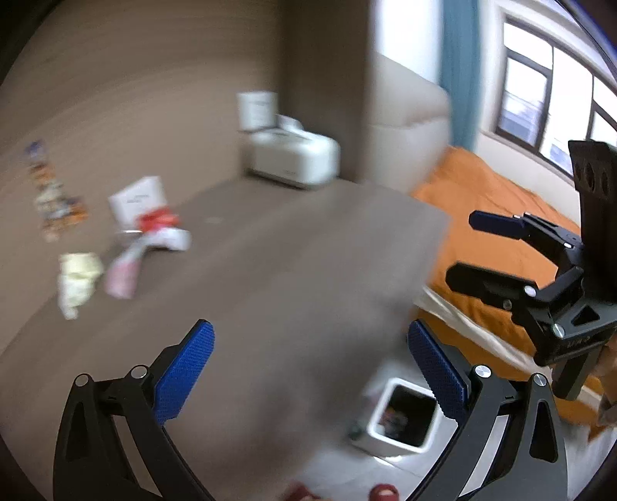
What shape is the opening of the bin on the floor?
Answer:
Rectangular with rounded corners
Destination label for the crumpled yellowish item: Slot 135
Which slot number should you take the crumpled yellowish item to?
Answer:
Slot 135
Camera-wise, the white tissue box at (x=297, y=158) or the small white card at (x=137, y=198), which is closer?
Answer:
The small white card.
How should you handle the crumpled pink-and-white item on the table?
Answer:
Pinch it gently, since it looks light and soft.
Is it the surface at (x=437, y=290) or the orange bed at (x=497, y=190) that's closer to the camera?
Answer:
The surface at (x=437, y=290).
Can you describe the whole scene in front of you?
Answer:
I'm looking across a long, grey-brown tabletop with a few small crumpled items on the left and a white container near the wall. On the right there is a bed with orange bedding, a teal curtain and a bright window, and a white bin stands on the floor. My black gripper with blue pads is at the bottom, and another black gripper reaches in from the right.
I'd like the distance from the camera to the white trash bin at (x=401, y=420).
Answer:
72.0 centimeters.
